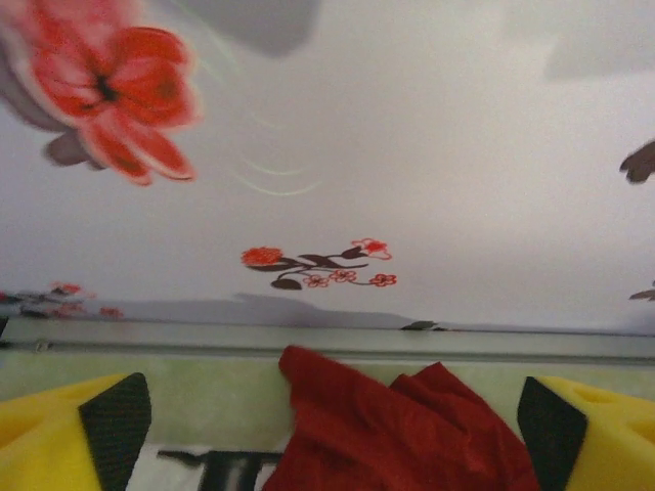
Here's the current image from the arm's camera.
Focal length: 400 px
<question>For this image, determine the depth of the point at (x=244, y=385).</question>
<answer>I'd say 13.2 inches.</answer>
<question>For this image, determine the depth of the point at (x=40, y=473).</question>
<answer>I'd say 2.4 inches.</answer>
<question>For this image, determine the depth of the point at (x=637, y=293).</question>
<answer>I'd say 12.7 inches.</answer>
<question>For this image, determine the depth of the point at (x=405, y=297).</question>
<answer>I'd say 12.9 inches.</answer>
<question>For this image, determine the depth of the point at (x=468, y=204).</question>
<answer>I'd say 9.1 inches.</answer>
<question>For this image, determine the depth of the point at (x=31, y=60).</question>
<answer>I'd say 6.2 inches.</answer>
